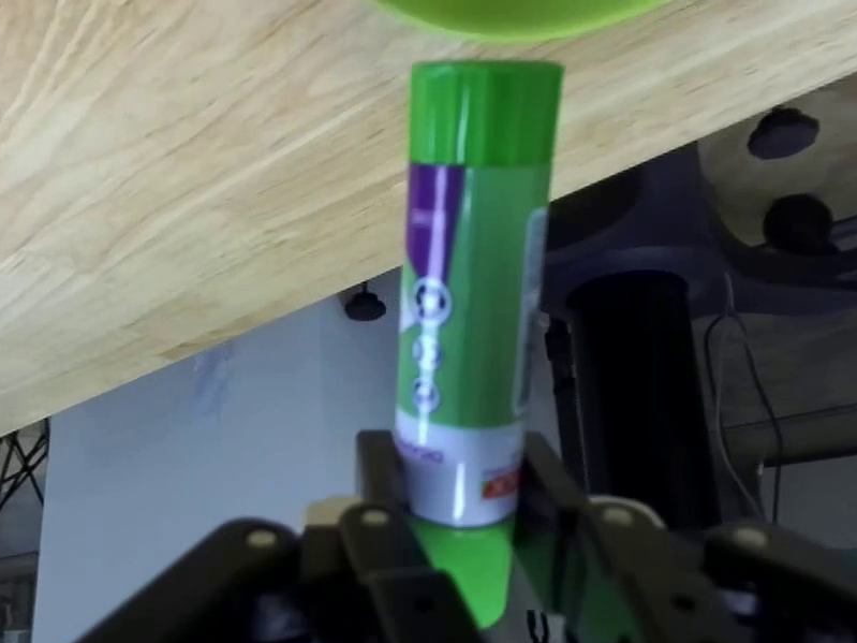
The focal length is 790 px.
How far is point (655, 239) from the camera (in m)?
1.357
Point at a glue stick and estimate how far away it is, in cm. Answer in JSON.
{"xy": [475, 312], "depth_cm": 13.6}
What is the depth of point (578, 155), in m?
0.365
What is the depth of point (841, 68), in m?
0.313
